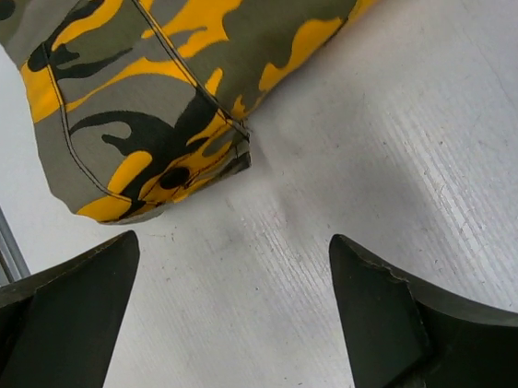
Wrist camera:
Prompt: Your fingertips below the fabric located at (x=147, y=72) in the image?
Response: Yes.

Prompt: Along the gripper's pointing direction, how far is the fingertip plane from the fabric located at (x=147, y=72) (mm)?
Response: Roughly 91 millimeters.

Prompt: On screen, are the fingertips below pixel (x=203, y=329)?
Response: No.

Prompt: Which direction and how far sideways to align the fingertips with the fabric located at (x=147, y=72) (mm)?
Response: Left: 48 millimeters.

